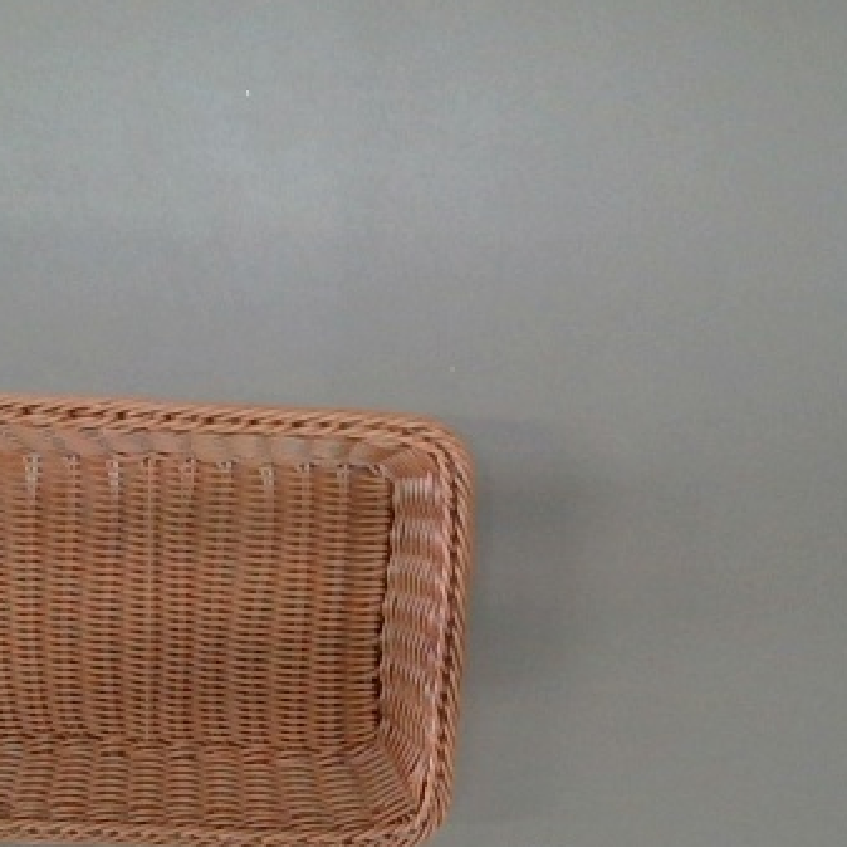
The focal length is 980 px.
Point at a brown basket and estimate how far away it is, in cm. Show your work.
Position in the image: (101, 619)
Edges: (117, 842), (134, 403)
Size in the image = √((134 - 117)² + (842 - 403)²) = 439 px
Real size ≈ 23.7 cm
Depth = focal length × real size / size in the image = 980 × 23.7 / 439 = 52.9 cm
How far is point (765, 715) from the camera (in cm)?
58.4
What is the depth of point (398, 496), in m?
0.548
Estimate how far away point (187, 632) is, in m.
0.564
